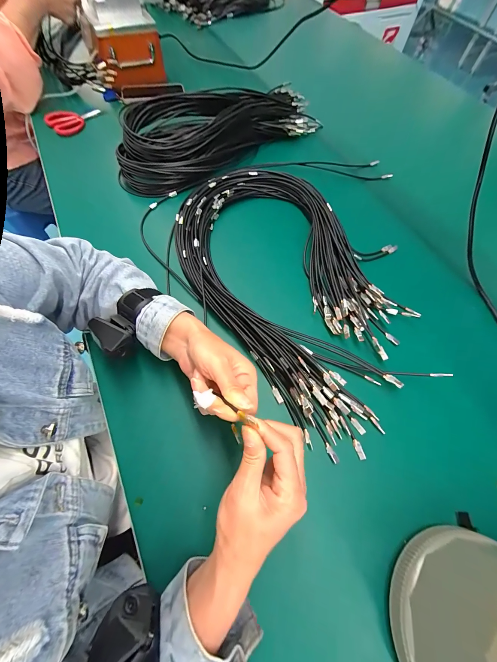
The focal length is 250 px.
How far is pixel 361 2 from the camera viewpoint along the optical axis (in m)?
1.400

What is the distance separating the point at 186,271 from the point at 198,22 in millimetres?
1216

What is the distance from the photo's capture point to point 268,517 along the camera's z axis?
0.187 metres

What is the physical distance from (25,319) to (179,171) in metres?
0.426

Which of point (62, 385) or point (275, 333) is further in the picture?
point (275, 333)

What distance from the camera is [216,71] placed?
823 millimetres

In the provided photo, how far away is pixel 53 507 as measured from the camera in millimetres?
216

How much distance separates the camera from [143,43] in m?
0.679

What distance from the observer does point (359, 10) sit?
144.1 centimetres

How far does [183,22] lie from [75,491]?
157.1 cm

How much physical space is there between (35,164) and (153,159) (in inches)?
21.01

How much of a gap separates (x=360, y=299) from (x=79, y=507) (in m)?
0.446

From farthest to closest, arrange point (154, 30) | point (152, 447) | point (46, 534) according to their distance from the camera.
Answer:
point (154, 30), point (152, 447), point (46, 534)

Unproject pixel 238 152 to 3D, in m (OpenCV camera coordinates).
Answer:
(-0.023, -0.404, 0.577)

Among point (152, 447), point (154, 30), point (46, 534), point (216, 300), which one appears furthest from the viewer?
point (154, 30)

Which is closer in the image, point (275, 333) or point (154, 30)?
point (275, 333)

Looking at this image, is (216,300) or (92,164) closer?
(216,300)

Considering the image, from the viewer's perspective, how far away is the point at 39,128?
71.8cm

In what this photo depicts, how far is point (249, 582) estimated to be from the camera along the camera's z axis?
194mm

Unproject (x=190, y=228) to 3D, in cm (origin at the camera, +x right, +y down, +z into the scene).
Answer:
(-10.5, -18.5, 46.1)

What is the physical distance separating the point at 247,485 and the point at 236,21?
1.558m

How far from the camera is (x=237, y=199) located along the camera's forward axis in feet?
1.732

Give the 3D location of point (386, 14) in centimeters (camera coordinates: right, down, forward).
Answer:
(83.9, -192.1, 154.3)
